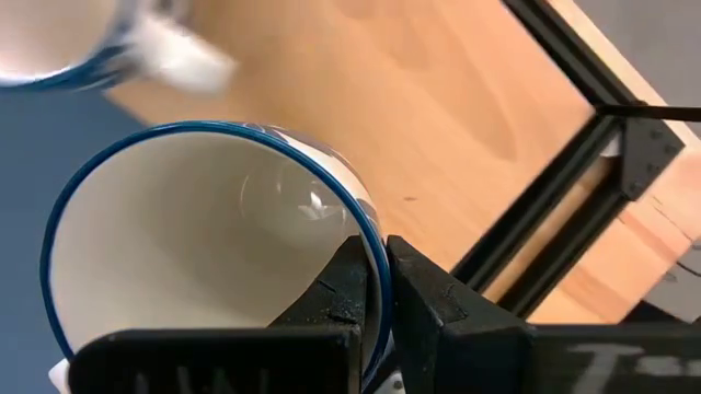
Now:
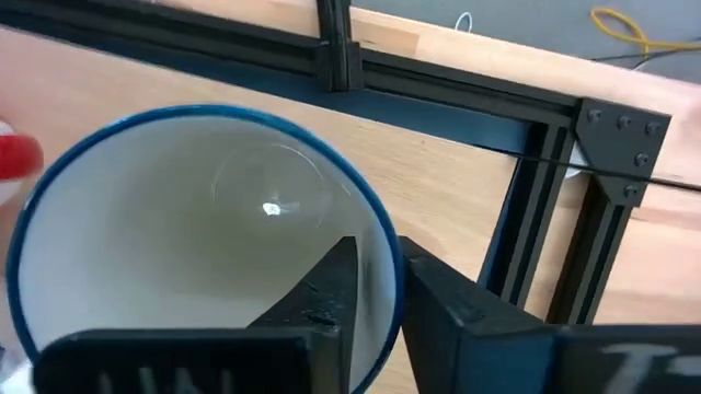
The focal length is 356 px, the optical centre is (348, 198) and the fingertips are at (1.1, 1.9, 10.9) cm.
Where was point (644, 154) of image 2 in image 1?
[657, 164]
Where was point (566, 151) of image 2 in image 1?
[610, 137]
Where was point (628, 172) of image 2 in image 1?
[639, 173]
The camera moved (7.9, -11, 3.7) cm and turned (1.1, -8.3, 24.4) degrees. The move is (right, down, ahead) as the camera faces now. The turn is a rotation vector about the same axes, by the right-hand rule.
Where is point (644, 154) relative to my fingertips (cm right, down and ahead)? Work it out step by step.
Match in image 1: (657, 164)
Lens distortion: small
Without the rotation = (657, 164) rotated by (-1.1, 8.3, -24.4) degrees = (708, 12)
Parallax in y = 12 - 154 = -142 px
Pixels from centre = 12 - 198 = -186 px
Depth = (focal length * move down - pixels from centre * move ahead) / parallax = (356 * (-11) - (-186) * 3.7) / (-142) = (-3916 - (-688.2)) / (-142) = -3227.8 / (-142) = 22.7 cm
Right of the camera: about 19.2 cm
Down from the camera: about -2.8 cm
From the fingertips = (right, down, depth) - fingertips = (19.2, -2.8, 22.7) - (1.1, 1.9, 10.9) = (18.1, -4.7, 11.8) cm
Would closing now pinch that exact spot? no
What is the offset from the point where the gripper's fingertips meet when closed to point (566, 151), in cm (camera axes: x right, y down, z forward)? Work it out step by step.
Match in image 1: (610, 137)
Lens distortion: small
Without the rotation = (610, 137) rotated by (-1.1, 8.3, -24.4) degrees = (640, 11)
Parallax in y = 11 - 151 = -140 px
Pixels from centre = 11 - 198 = -187 px
Depth = (focal length * move down - pixels from centre * move ahead) / parallax = (356 * (-11) - (-187) * 3.7) / (-140) = (-3916 - (-691.9)) / (-140) = -3224.1 / (-140) = 23.0 cm
Right of the camera: about 14.2 cm
Down from the camera: about -3.0 cm
From the fingertips = (right, down, depth) - fingertips = (14.2, -3.0, 23.0) - (1.1, 1.9, 10.9) = (13.1, -4.9, 12.1) cm
Would closing now pinch that exact spot? no
